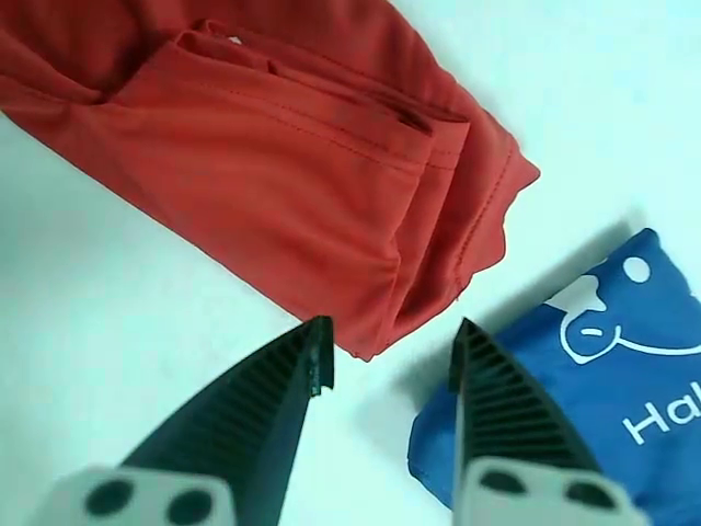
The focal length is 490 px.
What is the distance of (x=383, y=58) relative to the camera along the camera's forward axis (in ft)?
0.631

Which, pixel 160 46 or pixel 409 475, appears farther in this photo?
pixel 409 475

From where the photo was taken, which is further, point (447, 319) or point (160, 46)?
point (447, 319)

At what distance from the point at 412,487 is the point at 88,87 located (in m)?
0.230

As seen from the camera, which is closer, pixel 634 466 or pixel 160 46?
pixel 160 46

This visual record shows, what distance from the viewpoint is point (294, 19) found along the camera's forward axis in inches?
7.31

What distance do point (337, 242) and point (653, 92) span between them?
0.480ft

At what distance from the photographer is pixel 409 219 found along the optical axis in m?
0.207

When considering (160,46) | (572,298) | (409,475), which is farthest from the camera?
(409,475)

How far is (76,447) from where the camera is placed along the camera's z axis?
0.226 meters

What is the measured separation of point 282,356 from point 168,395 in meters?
0.136

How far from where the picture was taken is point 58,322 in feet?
0.685

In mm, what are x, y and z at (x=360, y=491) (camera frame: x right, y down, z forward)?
(0, 115, 250)

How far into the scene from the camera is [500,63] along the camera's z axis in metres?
0.198

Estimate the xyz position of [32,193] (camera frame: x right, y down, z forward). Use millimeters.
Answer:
(-128, -27, 193)

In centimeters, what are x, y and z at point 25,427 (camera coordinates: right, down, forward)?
(-15.0, 7.4, 22.0)

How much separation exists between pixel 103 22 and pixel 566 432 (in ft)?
0.642

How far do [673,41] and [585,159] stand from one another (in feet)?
0.189

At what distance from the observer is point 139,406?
22.3cm

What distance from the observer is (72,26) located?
0.583 ft

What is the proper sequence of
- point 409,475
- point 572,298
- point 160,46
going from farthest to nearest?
point 409,475, point 572,298, point 160,46

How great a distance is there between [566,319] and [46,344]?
222 mm

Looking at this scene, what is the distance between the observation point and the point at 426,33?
19.2 centimetres
